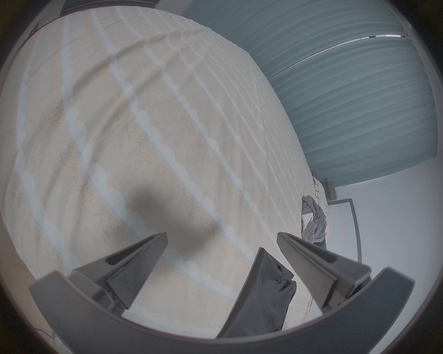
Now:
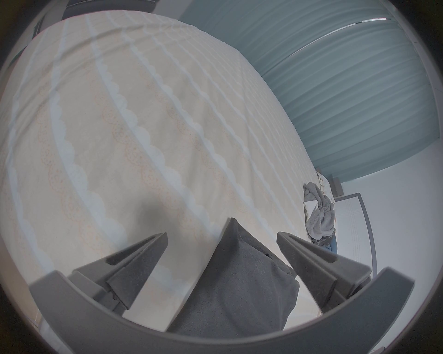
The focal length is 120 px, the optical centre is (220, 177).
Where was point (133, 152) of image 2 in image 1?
[206, 223]
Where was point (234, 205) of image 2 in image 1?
[261, 237]
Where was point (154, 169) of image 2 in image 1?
[220, 231]
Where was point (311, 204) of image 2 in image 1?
[307, 216]
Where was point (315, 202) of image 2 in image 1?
[311, 214]
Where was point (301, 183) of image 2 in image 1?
[300, 196]
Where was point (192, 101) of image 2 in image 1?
[232, 152]
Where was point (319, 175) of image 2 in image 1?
[315, 180]
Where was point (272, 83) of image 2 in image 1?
[278, 88]
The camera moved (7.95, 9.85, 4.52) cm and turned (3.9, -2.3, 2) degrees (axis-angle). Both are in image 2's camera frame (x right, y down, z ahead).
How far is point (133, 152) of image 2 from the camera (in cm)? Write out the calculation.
Match in image 1: (206, 223)
Lens distortion: too large to triangulate
Estimated depth ≈ 10.4 cm
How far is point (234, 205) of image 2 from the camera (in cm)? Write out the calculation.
Match in image 1: (261, 237)
Lens distortion: too large to triangulate
Estimated depth ≈ 17.4 cm
